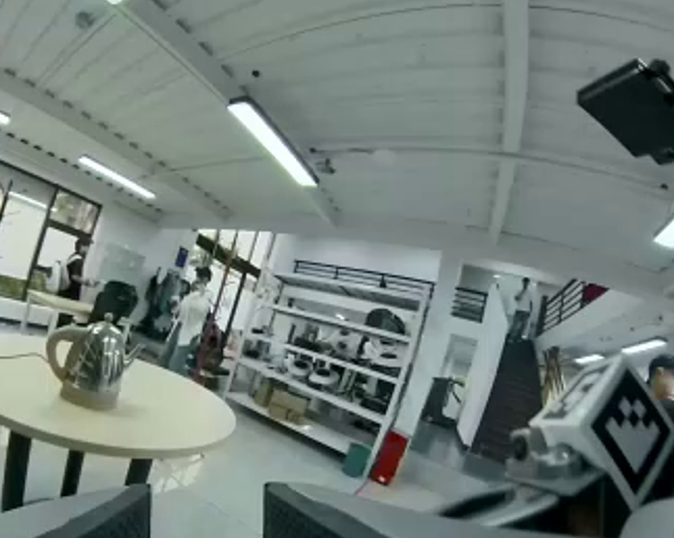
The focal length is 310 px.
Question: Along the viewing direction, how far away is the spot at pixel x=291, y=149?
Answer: 2.6 m or so.

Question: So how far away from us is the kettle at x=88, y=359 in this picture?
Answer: Estimated at 0.6 m.

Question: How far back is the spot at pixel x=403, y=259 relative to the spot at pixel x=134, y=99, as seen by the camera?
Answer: Roughly 5.5 m.

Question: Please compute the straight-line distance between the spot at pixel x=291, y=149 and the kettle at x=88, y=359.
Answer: It's about 2.4 m.

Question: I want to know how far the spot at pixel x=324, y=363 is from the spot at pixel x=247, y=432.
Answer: Straight line: 1.2 m.

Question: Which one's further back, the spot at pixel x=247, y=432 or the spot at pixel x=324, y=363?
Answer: The spot at pixel x=324, y=363.

